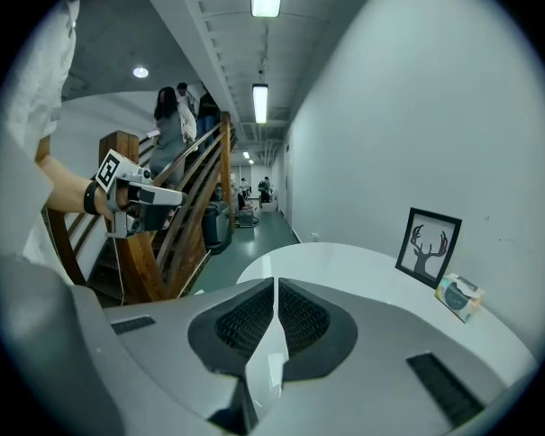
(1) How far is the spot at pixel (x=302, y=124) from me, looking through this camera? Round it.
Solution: 165cm
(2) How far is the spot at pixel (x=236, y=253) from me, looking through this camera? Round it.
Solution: 190cm
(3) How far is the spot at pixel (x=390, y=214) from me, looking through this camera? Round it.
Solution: 47cm
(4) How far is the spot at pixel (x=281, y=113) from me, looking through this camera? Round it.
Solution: 252cm
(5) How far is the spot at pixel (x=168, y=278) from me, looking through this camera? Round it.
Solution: 90cm
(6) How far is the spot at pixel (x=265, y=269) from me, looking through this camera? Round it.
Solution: 41cm
